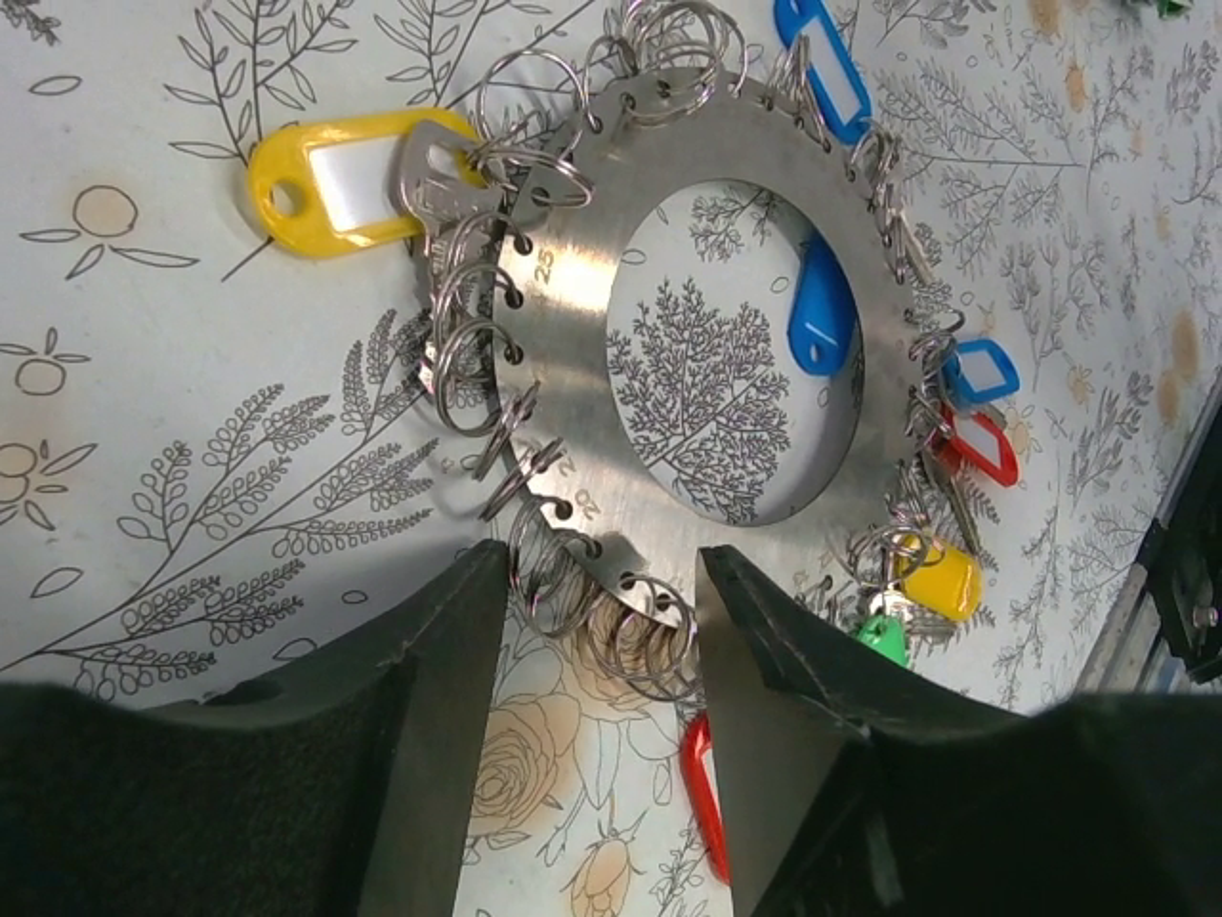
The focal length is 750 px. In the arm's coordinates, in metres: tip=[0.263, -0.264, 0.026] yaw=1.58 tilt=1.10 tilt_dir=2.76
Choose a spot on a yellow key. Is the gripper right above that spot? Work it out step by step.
Yellow key: at (319, 180)
Going straight down, the gripper lands at: (566, 559)
Gap right in the image ≈ -0.053 m
Gap up in the image ≈ 0.067 m
Image right, in the arm's axes = (cos(yaw), sin(yaw)) = (cos(1.58), sin(1.58)) = (-0.009, 1.000)
Image up, in the arm's axes = (-sin(yaw), cos(yaw)) = (-1.000, -0.009)
Move = gap right · image right + gap up · image up = -0.053 · (-0.009, 1.000) + 0.067 · (-1.000, -0.009) = (-0.067, -0.054) m
New position = tip + move = (0.263, -0.264) + (-0.067, -0.054) = (0.196, -0.318) m
Length of the move = √((-0.067)² + (-0.054)²) = 0.086 m
Lined up (within 0.02 m)? 0.086 ≥ 0.02, so no
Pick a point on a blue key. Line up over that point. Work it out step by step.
Blue key: at (821, 319)
Going straight down, the gripper lands at: (566, 559)
Gap right in the image ≈ 0.084 m
Gap up in the image ≈ 0.066 m
Image right, in the arm's axes = (cos(yaw), sin(yaw)) = (cos(1.58), sin(1.58)) = (-0.009, 1.000)
Image up, in the arm's axes = (-sin(yaw), cos(yaw)) = (-1.000, -0.009)
Move = gap right · image right + gap up · image up = 0.084 · (-0.009, 1.000) + 0.066 · (-1.000, -0.009) = (-0.067, 0.083) m
New position = tip + move = (0.263, -0.264) + (-0.067, 0.083) = (0.196, -0.181) m
Length of the move = √((-0.067)² + 0.083²) = 0.107 m
Lined up already (within 0.02 m)? 0.107 ≥ 0.02, so no
